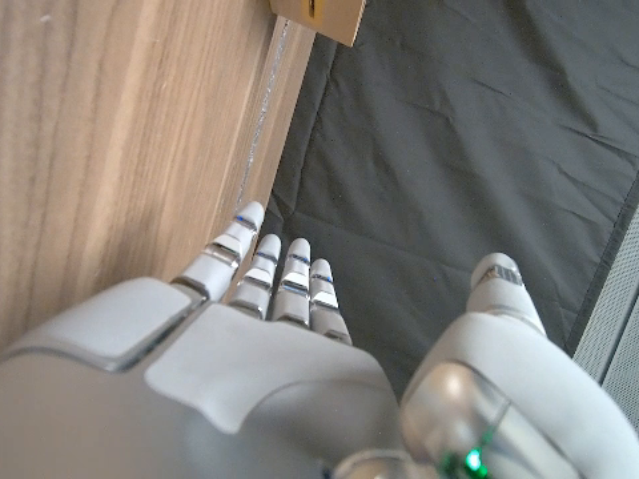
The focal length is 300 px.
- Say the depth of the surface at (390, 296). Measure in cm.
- Around 71.0cm.
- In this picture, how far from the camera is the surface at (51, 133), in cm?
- It's about 11.3cm away.
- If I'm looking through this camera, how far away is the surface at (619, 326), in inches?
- 52.3in or so.
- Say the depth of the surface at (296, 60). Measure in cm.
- About 50.6cm from the camera.
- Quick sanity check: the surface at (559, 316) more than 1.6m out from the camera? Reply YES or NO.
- NO
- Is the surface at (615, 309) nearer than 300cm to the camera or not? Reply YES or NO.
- YES
